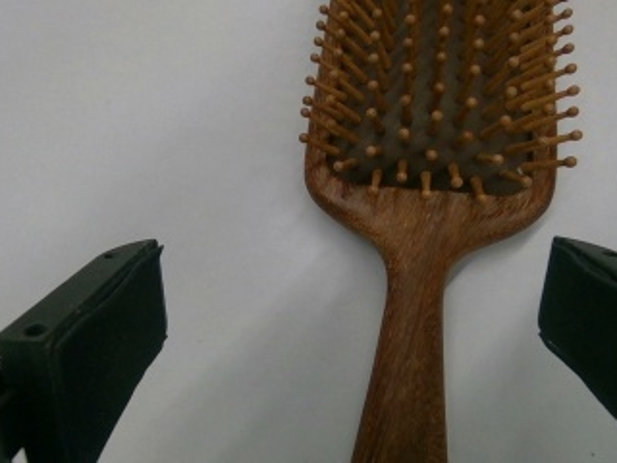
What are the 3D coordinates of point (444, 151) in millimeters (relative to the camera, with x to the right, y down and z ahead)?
(44, -26, 134)

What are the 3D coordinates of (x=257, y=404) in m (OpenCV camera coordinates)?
(-0.017, 0.056, 0.136)

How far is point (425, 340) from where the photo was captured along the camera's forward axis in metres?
0.121

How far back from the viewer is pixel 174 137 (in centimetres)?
17.4

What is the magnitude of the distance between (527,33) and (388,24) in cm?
4.4

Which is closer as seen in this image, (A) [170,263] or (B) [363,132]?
(B) [363,132]

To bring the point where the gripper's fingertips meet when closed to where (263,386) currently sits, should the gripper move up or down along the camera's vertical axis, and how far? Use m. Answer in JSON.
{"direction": "down", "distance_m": 0.044}

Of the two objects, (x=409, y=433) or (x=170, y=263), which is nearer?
(x=409, y=433)

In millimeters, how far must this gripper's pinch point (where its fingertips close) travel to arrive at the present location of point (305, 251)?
38

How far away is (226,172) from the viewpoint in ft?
0.543

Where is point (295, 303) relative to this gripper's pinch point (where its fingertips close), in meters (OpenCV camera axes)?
(-0.014, 0.017, 0.031)

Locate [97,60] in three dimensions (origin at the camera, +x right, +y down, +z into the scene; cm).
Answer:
(-9.8, -8.0, 19.4)

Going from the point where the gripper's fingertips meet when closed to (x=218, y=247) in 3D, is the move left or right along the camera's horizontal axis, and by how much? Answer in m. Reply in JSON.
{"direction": "left", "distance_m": 0.043}

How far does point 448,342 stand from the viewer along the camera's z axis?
13.5 cm

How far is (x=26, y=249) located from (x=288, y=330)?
0.112 meters

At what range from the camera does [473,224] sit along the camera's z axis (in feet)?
0.436

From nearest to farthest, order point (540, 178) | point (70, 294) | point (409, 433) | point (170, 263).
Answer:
point (70, 294), point (409, 433), point (540, 178), point (170, 263)

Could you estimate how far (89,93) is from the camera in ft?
0.616

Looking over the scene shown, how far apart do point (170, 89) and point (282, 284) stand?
0.101 meters

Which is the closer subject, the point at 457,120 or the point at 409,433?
the point at 409,433

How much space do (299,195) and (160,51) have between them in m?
0.099

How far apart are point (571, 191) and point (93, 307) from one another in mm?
150

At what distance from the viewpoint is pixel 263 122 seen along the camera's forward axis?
17.0cm

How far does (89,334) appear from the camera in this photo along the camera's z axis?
6.5cm

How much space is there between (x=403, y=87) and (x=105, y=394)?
11.6cm

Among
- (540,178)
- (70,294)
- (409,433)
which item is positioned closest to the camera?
(70,294)

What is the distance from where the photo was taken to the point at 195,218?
16.1 centimetres
